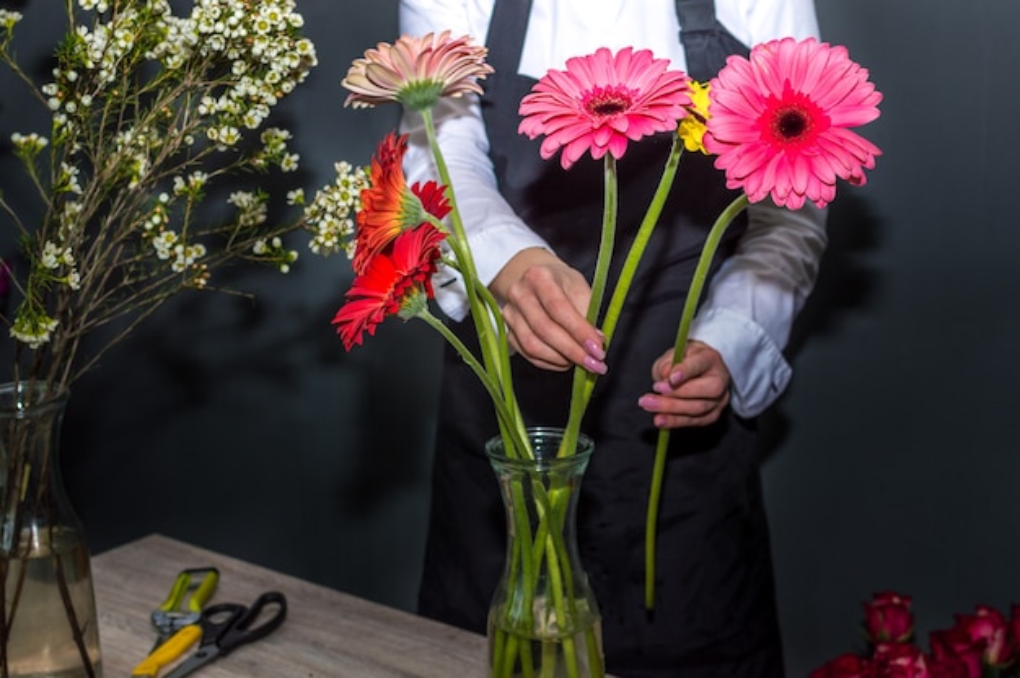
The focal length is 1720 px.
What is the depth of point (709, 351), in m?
1.75
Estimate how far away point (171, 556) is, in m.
1.75
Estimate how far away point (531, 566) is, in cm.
117.4
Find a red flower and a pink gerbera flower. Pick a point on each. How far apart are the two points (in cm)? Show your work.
Red flower: at (391, 202), depth ≈ 118.2 cm
Pink gerbera flower: at (792, 121), depth ≈ 108.4 cm
Gap across the image ≈ 26.3 cm
Depth gap = 118.2 − 108.4 = 9.8 cm
Distance = √(gap across the image² + depth gap²) = √(26.3² + 9.8²) = 28.1 cm
